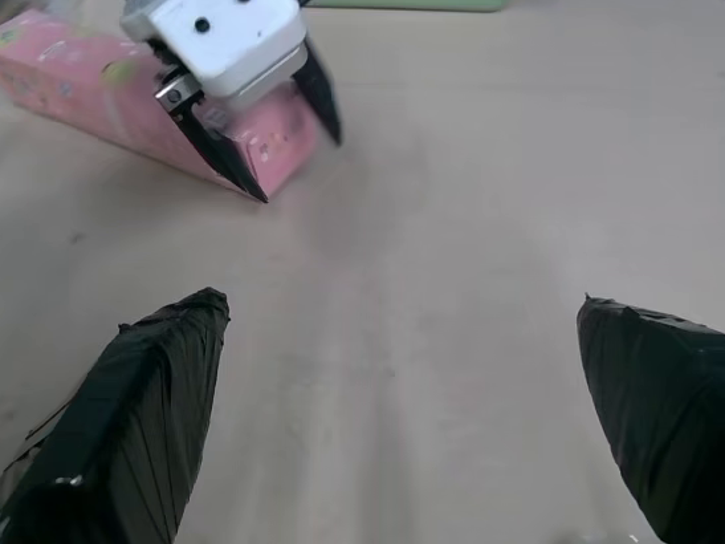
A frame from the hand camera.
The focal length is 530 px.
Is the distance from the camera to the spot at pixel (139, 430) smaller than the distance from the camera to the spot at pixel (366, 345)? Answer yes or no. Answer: yes
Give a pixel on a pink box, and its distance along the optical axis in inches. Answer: (76, 77), 13 in
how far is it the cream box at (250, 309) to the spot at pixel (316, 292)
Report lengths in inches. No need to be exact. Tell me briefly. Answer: I can't see the cream box here.
